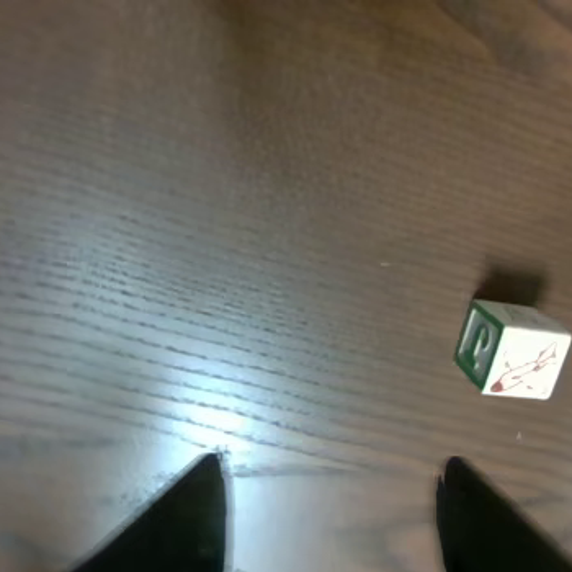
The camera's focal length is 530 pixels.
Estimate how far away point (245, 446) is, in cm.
23.1
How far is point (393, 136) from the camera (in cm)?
19.7
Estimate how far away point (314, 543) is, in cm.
25.7
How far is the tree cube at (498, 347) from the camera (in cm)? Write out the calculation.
Actual size ≈ 4.1 cm
Opposite edges: (461, 336), (561, 367)
Size in the image = √((561 - 461)² + (367 - 336)²) = 105 px
Distance from the camera = focal length × actual size / size in the image = 530 × 4.1 / 105 = 20.7 cm
